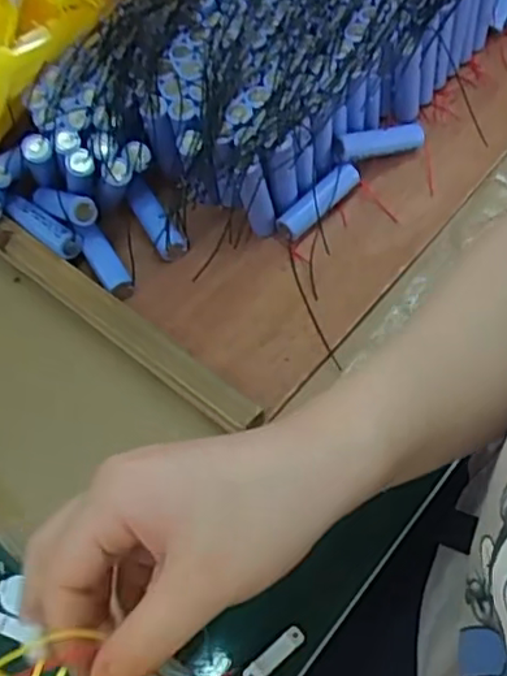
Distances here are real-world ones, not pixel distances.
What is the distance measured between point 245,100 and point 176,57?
61 mm

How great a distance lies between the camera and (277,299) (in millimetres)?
488

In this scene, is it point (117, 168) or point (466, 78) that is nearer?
point (117, 168)

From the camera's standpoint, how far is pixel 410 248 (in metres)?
0.50

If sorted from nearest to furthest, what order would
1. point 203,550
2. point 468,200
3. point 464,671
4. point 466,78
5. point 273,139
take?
point 203,550 → point 464,671 → point 273,139 → point 468,200 → point 466,78

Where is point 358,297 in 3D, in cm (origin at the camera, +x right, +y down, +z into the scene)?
(6.9, -2.7, 48.7)

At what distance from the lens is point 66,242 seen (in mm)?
491

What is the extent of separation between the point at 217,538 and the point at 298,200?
296 mm

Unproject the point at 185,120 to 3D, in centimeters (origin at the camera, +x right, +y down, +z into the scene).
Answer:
(-4.3, -13.8, 48.4)

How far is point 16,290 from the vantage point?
509mm

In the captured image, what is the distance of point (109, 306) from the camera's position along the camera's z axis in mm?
472

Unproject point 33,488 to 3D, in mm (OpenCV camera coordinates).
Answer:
(-129, 89, 446)

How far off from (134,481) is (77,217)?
0.836 feet

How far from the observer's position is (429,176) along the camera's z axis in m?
0.53

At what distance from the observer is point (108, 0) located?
54.3 centimetres

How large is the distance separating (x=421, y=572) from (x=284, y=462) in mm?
265

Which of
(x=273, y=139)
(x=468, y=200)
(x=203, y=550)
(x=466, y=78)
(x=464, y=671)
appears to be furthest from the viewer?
(x=466, y=78)

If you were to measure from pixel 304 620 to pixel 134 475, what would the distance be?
0.586ft

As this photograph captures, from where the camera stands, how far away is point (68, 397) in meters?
0.48

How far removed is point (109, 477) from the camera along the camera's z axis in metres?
0.27

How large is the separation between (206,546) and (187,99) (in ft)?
1.06

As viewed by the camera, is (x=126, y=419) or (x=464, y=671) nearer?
(x=464, y=671)

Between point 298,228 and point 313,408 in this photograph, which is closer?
point 313,408
